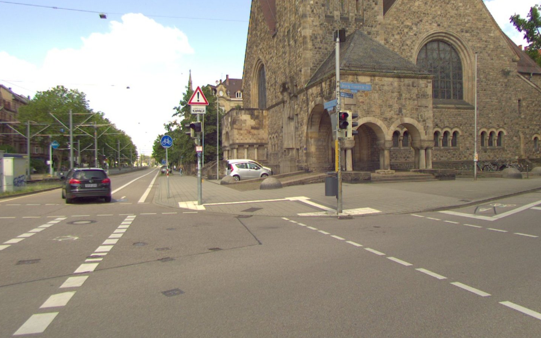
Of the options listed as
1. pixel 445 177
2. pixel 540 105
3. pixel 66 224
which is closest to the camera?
pixel 66 224

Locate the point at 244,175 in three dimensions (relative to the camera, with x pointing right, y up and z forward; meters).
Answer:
(-2.05, -0.47, 29.00)

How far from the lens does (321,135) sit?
28297mm

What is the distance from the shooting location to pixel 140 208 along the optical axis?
13777 millimetres

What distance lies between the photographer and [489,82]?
35.0 metres

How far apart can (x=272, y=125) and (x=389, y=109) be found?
48.3ft

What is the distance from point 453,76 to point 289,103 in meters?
16.5

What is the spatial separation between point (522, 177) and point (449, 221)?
18.8 meters

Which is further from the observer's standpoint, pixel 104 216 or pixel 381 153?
pixel 381 153

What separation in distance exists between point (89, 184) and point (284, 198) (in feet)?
26.2

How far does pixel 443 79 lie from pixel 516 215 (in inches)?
1070

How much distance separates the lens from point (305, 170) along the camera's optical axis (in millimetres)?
27972

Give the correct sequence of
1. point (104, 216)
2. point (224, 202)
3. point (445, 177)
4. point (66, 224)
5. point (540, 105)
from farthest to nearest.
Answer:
point (540, 105) → point (445, 177) → point (224, 202) → point (104, 216) → point (66, 224)

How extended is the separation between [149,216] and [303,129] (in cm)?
1863

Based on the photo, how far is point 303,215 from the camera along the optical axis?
11.7 metres

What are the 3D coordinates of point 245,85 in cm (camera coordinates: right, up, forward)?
(-309, 1018, 4675)

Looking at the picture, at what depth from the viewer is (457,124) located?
111ft

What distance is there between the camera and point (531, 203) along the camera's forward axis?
41.7 feet

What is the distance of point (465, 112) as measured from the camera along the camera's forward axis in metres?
34.2

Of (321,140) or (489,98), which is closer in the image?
(321,140)

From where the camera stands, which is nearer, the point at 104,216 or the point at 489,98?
the point at 104,216

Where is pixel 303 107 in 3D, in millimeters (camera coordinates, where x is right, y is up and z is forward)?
(2552, 4547, 28281)

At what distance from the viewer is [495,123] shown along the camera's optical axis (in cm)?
3516
